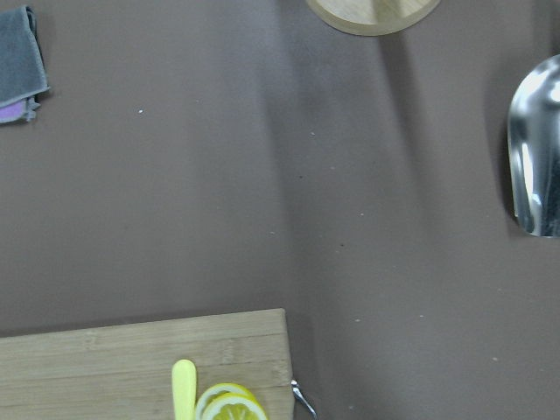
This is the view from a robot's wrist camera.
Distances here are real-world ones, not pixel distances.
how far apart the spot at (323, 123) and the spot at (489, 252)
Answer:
0.190 metres
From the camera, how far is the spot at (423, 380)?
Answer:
0.351 metres
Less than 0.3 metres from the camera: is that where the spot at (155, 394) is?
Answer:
no
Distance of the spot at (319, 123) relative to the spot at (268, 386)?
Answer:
0.246 metres
